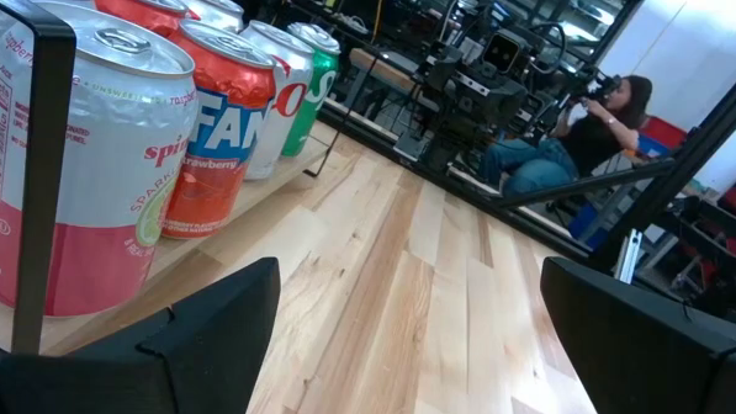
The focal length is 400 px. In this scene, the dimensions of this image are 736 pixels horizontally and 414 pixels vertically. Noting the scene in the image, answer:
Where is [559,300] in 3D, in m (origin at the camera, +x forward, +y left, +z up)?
(0.098, -0.047, -0.023)

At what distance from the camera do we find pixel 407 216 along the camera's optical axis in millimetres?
610

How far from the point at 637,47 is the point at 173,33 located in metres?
4.696

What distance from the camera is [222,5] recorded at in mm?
326

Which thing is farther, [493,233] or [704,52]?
[704,52]

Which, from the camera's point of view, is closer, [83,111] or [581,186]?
[83,111]

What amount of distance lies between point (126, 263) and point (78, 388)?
0.576 feet

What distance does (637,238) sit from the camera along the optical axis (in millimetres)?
729

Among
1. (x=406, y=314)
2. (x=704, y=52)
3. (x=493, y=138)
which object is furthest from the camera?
(x=704, y=52)

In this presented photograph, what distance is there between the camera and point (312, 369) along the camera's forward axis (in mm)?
301

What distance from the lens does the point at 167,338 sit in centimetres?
6.4

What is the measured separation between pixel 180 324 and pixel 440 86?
0.584m

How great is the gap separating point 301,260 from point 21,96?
292 mm

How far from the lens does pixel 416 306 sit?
1.396ft

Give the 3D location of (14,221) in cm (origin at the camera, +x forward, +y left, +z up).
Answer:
(15.1, 13.4, -0.5)

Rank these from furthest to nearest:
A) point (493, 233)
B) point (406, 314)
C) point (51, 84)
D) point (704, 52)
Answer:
1. point (704, 52)
2. point (493, 233)
3. point (406, 314)
4. point (51, 84)

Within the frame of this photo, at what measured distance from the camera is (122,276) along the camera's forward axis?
20.0cm

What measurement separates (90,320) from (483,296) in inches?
16.66

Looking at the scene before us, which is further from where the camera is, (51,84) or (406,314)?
(406,314)

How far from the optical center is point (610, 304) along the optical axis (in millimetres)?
79

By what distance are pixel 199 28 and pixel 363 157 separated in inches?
20.55

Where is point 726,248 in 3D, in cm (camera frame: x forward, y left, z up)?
(78.3, -72.3, -8.3)

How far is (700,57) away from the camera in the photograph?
354.5 centimetres
